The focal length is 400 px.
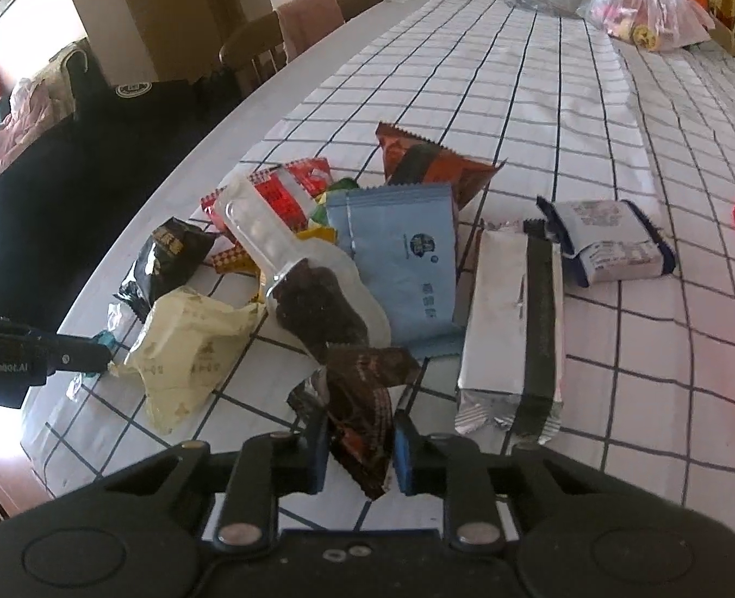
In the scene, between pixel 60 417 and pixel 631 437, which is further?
pixel 60 417

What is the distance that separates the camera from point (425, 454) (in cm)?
9.3

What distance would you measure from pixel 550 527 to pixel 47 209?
75.0 cm

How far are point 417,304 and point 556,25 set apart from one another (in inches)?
25.37

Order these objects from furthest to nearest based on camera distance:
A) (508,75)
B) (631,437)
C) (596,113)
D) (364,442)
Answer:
(508,75)
(596,113)
(631,437)
(364,442)

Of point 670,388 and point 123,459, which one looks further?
point 123,459

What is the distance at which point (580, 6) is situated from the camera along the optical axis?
1.702 feet

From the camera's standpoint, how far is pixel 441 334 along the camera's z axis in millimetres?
186

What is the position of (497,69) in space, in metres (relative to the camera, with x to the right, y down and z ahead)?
(0.150, -0.267, 0.398)

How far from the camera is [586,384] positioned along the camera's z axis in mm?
171

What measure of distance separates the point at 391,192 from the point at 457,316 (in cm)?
6.7

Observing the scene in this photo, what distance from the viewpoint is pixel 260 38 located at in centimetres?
70.8

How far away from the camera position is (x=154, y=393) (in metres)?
0.172

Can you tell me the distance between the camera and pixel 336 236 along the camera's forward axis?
194mm

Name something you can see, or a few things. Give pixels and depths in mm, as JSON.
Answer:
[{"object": "silver packet", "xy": [516, 327], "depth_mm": 173}, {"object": "dark brown packet", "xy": [362, 404], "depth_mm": 130}, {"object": "light blue packet", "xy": [408, 252], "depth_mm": 187}, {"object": "navy-edged packet", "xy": [614, 240], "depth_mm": 200}]

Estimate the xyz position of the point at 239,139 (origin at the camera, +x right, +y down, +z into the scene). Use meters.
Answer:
(-0.128, -0.163, 0.375)

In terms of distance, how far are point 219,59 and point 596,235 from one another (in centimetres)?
75.0

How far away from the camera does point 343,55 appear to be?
0.491 meters
